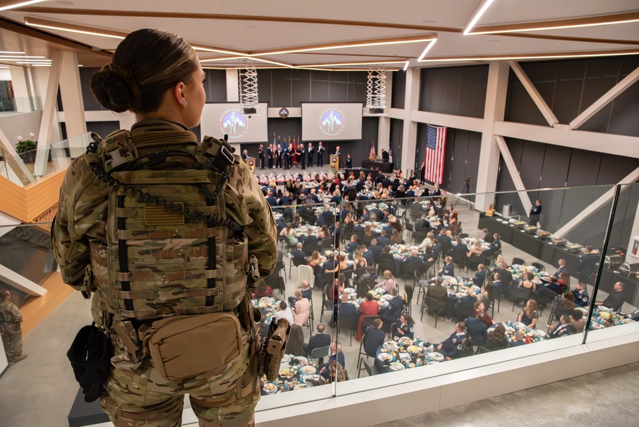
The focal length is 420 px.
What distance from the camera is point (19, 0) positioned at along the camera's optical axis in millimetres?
4230

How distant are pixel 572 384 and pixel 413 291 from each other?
148 cm

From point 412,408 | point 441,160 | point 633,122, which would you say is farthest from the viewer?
point 441,160

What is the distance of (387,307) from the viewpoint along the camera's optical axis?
337 centimetres

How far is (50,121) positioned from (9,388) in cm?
1062

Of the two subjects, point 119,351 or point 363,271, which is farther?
point 363,271

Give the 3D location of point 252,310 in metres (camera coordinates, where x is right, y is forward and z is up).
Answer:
(-0.23, 1.44, -0.33)

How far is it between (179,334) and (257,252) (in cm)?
35

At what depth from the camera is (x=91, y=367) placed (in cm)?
127

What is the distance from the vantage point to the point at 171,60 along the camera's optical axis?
1.10 meters

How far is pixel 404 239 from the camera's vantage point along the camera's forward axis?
13.0 feet

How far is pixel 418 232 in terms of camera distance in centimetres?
418

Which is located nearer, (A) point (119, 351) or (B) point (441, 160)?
(A) point (119, 351)

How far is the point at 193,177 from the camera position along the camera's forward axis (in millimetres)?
1108

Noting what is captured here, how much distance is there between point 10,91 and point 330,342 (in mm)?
16409

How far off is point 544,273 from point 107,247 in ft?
14.5

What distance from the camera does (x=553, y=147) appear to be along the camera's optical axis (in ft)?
37.6

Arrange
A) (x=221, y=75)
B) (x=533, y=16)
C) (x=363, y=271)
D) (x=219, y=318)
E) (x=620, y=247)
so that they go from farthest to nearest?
(x=221, y=75)
(x=533, y=16)
(x=620, y=247)
(x=363, y=271)
(x=219, y=318)

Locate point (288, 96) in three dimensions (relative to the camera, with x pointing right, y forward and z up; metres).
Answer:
(-1.55, 21.12, 5.86)

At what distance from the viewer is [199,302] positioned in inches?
46.2

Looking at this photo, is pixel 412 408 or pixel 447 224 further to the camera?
pixel 447 224

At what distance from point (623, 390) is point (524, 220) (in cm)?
201

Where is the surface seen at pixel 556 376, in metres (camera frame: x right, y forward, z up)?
(1.49, 2.66, -1.03)
